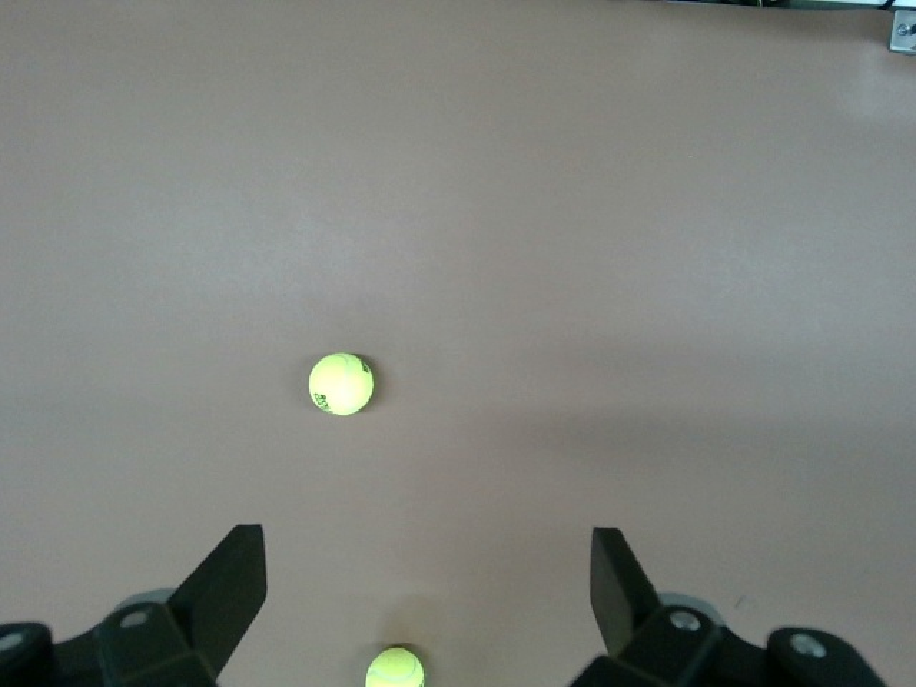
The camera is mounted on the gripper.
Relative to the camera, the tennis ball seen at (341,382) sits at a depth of 59 centimeters.
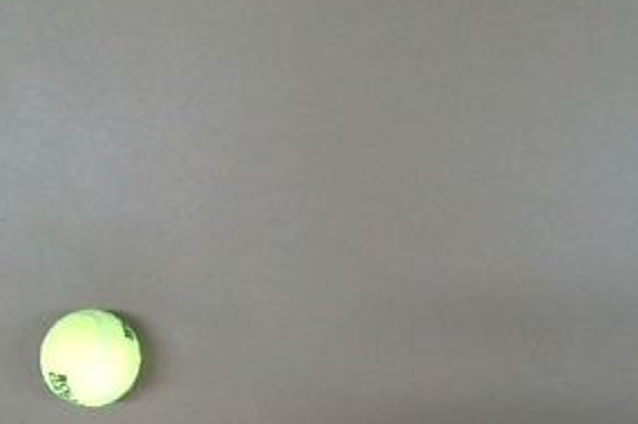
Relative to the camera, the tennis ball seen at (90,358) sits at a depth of 59 centimeters.
